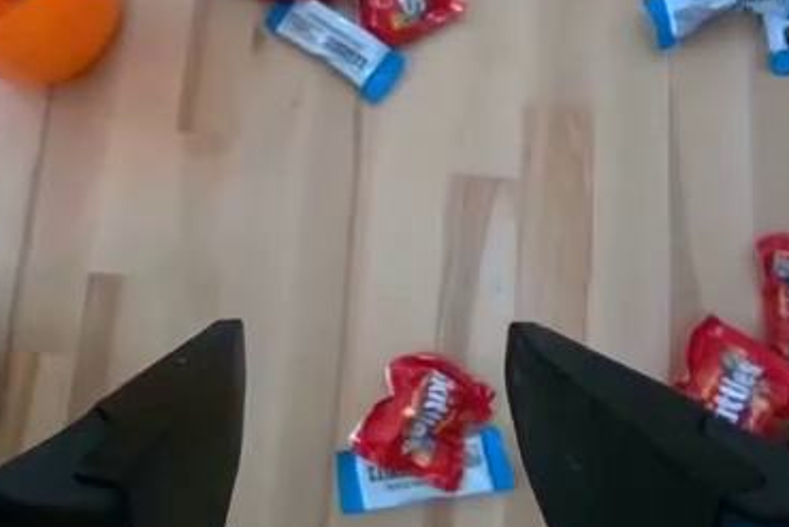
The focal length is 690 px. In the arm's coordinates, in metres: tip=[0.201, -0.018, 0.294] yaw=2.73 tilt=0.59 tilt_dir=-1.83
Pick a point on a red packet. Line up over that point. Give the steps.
Red packet: pixel (423, 421)
Going straight down, the gripper lands at: (388, 385)
Offset right in the picture ~ 0.017 m
Offset up in the picture ~ -0.019 m
Picture right, in the arm's axes = (cos(yaw), sin(yaw)) = (cos(2.73), sin(2.73)) = (-0.916, 0.400)
Picture up, in the arm's axes = (-sin(yaw), cos(yaw)) = (-0.400, -0.916)
Move = offset right * picture right + offset up * picture up = 0.017 * (-0.916, 0.400) + (-0.019) * (-0.400, -0.916) = (-0.008, 0.024) m
Goal = tip + move = (0.201, -0.018) + (-0.008, 0.024) = (0.193, 0.006) m
Length of the move = sqrt((-0.008)**2 + 0.024**2) = 0.025 m
Lined up to begin with (within 0.02 m)? 0.025 >= 0.02, so no
